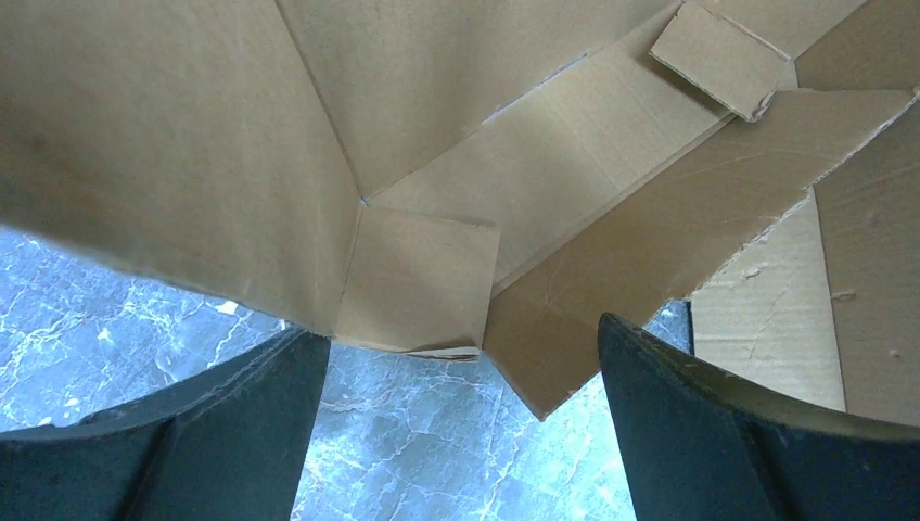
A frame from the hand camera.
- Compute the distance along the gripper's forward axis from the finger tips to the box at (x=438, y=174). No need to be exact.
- 0.07 metres
